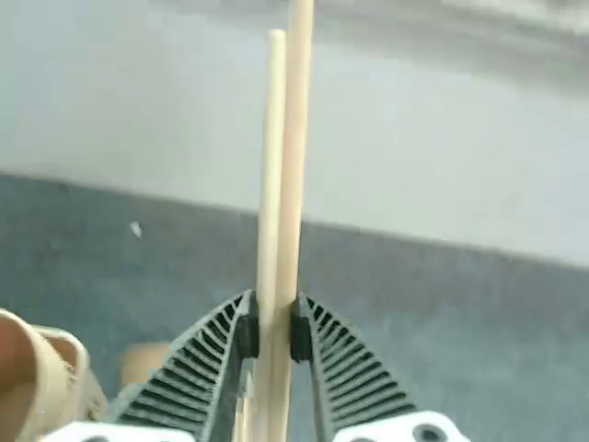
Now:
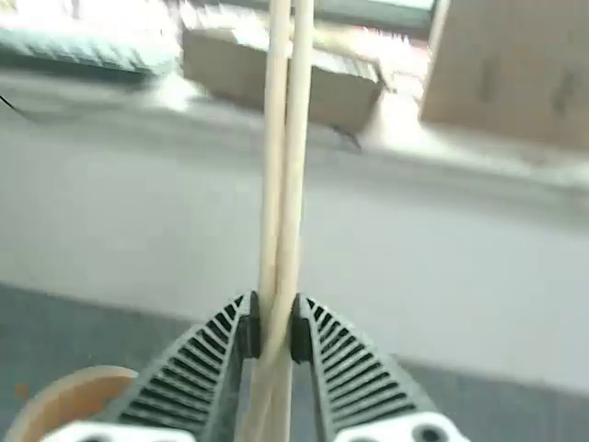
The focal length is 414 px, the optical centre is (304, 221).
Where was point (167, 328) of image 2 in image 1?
[104, 203]
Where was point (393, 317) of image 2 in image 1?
[354, 189]
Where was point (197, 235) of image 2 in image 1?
[119, 95]
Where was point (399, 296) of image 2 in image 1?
[362, 168]
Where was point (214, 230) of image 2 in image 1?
[140, 90]
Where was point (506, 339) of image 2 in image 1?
[470, 210]
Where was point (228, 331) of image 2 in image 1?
on the gripper
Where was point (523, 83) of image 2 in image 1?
out of view
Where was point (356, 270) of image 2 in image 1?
[315, 139]
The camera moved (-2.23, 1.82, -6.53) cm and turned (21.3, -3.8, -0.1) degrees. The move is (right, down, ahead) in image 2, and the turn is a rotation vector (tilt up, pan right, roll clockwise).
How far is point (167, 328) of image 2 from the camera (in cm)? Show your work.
In image 1: (104, 203)
Lens distortion: small
With the camera's turn undone = (104, 203) rotated by (-21.3, 3.8, 0.1) degrees = (127, 360)
Parallax in x = 127 - 167 = -40 px
Pixels from centre = 127 - 304 = -177 px
Depth = (focal length · move right - pixels from centre · move ahead) / parallax = (414 · (-2.23) - (-177) · (-6.53)) / (-40) = (-923.22 - 1155.81) / (-40) = -2079.03 / (-40) = 52.0 cm
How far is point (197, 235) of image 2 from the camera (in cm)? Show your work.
In image 1: (119, 95)
Lens distortion: small
With the camera's turn undone = (119, 95) rotated by (-21.3, 3.8, 0.1) degrees = (158, 254)
Parallax in x = 158 - 197 = -39 px
Pixels from centre = 158 - 304 = -146 px
Depth = (focal length · move right - pixels from centre · move ahead) / parallax = (414 · (-2.23) - (-146) · (-6.53)) / (-39) = (-923.22 - 953.38) / (-39) = -1876.6 / (-39) = 48.1 cm
